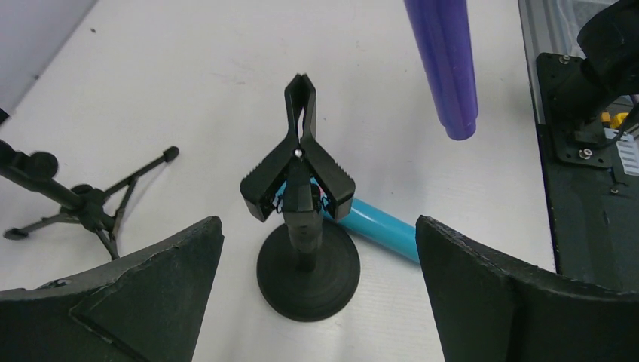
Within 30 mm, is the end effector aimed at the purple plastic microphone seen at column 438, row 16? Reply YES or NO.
NO.
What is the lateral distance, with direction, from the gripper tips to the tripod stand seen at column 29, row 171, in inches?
That's 8.2 in to the left.
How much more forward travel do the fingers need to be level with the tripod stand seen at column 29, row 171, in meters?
Around 0.067 m to go.
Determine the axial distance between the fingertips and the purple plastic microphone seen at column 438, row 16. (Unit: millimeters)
It's 105 mm.
